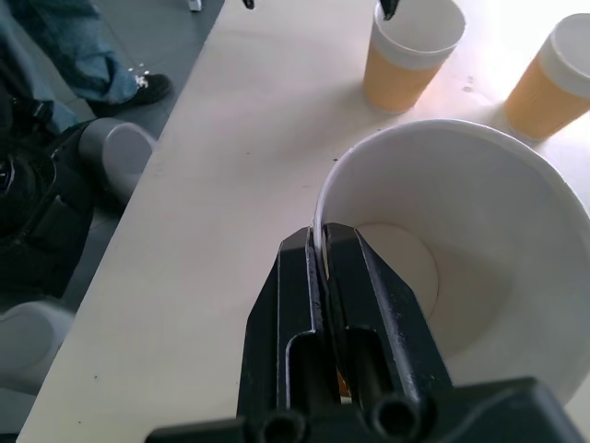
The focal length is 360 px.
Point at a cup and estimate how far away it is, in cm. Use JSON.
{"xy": [410, 45], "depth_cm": 28.8}
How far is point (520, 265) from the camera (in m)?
0.11
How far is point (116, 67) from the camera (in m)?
1.01
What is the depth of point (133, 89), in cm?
110.5
